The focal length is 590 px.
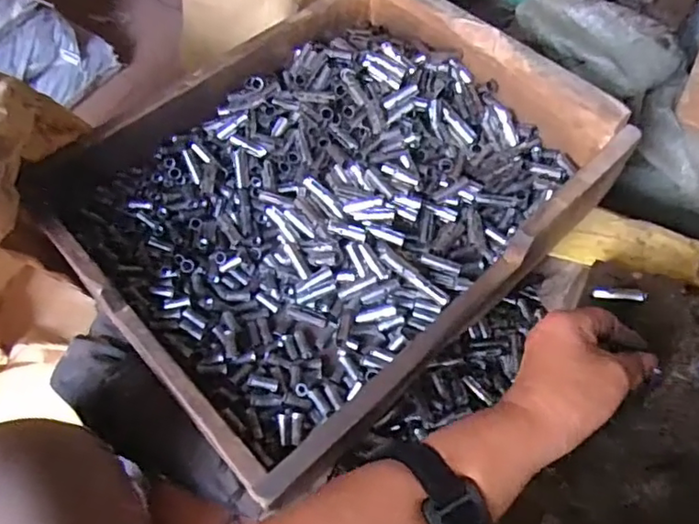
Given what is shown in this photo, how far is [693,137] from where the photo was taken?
621 mm

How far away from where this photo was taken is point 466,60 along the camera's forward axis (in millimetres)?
594

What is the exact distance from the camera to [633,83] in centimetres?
61.2

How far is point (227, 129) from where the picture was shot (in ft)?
1.91

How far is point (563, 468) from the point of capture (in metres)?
0.45

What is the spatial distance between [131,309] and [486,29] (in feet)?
1.38

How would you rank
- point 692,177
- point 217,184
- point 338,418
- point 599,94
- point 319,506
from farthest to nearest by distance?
point 692,177 > point 217,184 > point 599,94 > point 338,418 > point 319,506

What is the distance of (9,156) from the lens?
1.458 feet

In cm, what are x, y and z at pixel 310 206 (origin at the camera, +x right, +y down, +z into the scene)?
(-3.8, -5.3, 55.8)

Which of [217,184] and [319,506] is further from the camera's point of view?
[217,184]

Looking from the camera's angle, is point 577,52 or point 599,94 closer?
point 599,94

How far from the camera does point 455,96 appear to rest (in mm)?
590

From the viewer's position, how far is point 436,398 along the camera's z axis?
1.879 ft

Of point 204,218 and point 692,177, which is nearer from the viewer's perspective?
point 204,218

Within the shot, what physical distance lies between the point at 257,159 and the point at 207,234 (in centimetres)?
9.1

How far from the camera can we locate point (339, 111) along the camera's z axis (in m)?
0.57

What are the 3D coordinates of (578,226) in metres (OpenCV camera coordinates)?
(0.227, -0.036, 0.596)

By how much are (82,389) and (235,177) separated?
240 mm

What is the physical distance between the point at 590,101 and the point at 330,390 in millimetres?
338

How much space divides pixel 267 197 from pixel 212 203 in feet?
0.18

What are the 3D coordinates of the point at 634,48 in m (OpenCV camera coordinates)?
(0.301, -0.227, 0.627)

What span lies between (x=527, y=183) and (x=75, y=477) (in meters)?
0.46

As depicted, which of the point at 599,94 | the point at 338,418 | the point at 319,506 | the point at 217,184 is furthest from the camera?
the point at 217,184
